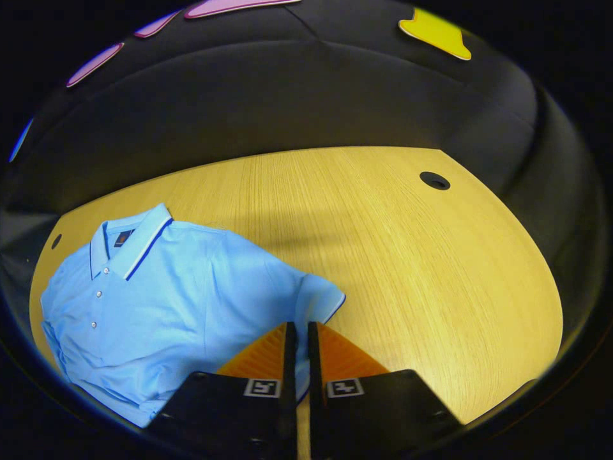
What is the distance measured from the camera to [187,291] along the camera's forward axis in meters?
0.167

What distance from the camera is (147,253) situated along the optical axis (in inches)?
7.58

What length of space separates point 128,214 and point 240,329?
0.295 metres

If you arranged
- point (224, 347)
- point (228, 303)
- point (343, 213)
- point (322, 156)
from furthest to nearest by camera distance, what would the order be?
point (322, 156) → point (343, 213) → point (228, 303) → point (224, 347)

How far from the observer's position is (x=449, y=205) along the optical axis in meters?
0.246

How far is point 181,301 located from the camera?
159 millimetres

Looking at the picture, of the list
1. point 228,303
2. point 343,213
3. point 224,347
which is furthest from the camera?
point 343,213

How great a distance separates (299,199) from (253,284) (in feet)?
0.438

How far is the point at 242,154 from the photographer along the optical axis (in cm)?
34.2

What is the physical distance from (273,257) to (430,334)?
0.168 meters

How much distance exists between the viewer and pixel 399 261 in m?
0.187

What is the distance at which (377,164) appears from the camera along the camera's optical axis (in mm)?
315

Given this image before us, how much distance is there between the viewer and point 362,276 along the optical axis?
0.585ft

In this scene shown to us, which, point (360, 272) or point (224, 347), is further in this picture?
point (360, 272)

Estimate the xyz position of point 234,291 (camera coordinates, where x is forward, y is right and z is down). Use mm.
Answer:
(168, -65, 62)

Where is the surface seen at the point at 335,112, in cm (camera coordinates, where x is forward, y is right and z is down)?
(28.8, 5.0, -22.4)

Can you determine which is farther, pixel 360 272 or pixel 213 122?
pixel 213 122

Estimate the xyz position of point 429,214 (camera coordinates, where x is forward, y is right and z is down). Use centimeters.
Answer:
(23.2, 16.0, -2.3)

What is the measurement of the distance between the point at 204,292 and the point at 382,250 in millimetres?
181

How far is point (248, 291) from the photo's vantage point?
168mm

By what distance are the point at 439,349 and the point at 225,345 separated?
0.610ft

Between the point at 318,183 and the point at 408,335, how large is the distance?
0.234 m
